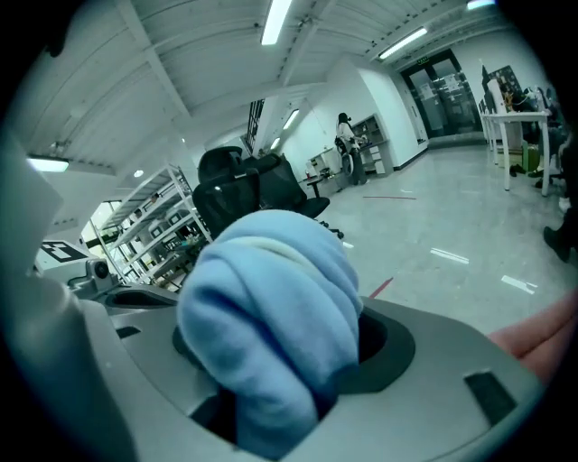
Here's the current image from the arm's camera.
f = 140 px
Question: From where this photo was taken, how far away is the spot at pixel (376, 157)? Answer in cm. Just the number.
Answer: 235.1

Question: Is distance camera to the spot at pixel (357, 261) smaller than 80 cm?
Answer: No.

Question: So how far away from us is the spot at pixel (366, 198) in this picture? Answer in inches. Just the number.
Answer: 79.0

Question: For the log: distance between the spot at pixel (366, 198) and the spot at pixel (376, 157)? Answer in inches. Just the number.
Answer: 46.2

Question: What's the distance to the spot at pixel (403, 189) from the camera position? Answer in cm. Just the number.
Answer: 164.0

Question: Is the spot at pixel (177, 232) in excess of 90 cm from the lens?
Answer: Yes.

